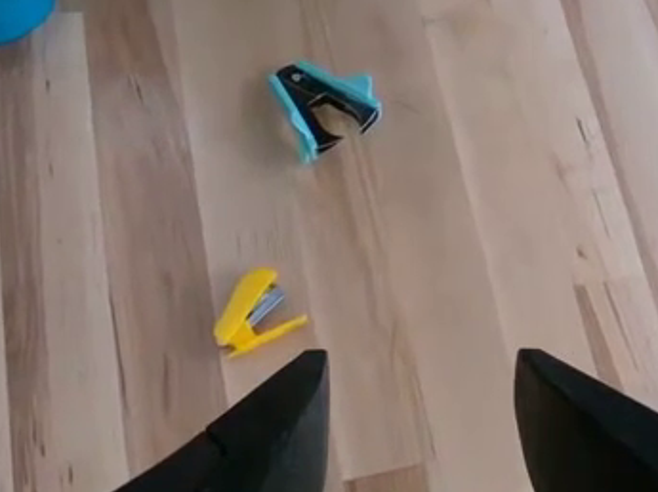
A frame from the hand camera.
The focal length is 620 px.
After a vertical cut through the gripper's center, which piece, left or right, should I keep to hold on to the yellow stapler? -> left
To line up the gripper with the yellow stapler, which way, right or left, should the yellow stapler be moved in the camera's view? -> right
